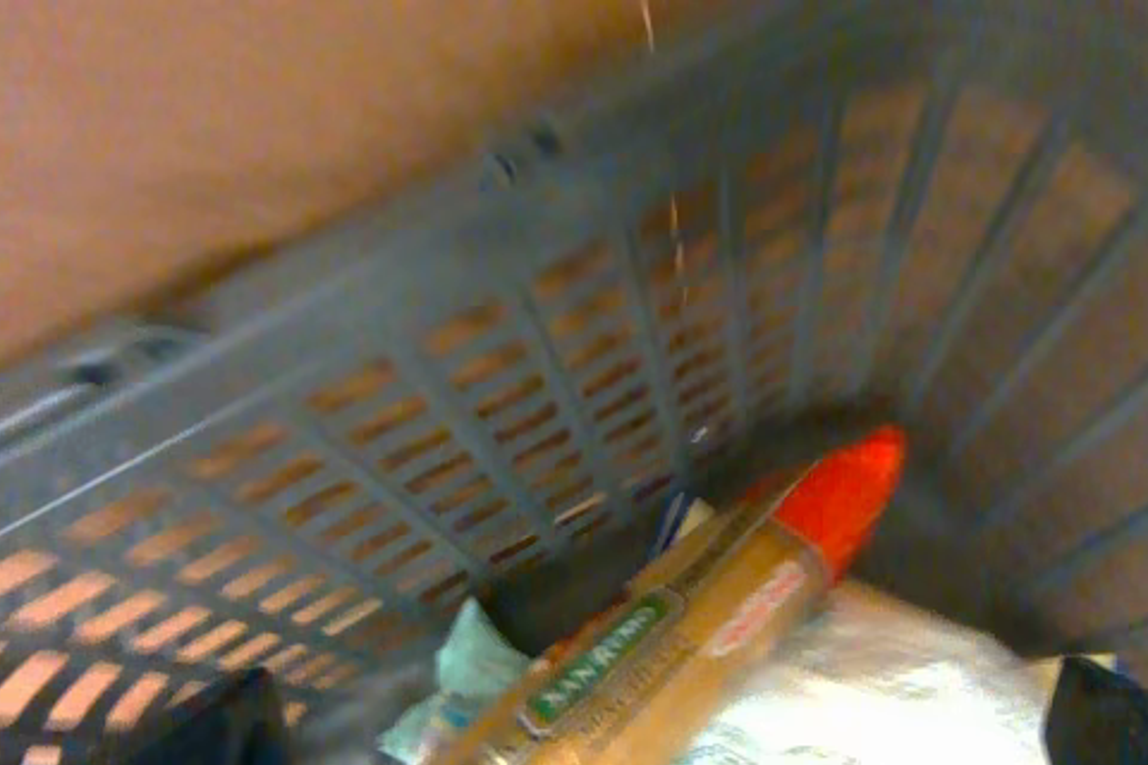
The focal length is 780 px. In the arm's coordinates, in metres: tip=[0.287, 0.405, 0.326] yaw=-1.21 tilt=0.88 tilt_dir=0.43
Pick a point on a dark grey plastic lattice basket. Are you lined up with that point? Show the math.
Dark grey plastic lattice basket: pixel (938, 211)
Going straight down, the gripper lands at: (713, 758)
Offset right in the picture ~ 0.085 m
Offset up in the picture ~ 0.178 m
Picture right, in the arm's axes = (cos(yaw), sin(yaw)) = (cos(-1.21), sin(-1.21)) = (0.353, -0.936)
Picture up, in the arm's axes = (-sin(yaw), cos(yaw)) = (0.936, 0.353)
Move = offset right * picture right + offset up * picture up = 0.085 * (0.353, -0.936) + 0.178 * (0.936, 0.353) = (0.197, -0.017) m
Target = tip + move = (0.287, 0.405) + (0.197, -0.017) = (0.484, 0.388) m
Length of the move = sqrt(0.197**2 + (-0.017)**2) = 0.198 m
Lined up (within 0.02 m)? 0.198 >= 0.02, so no
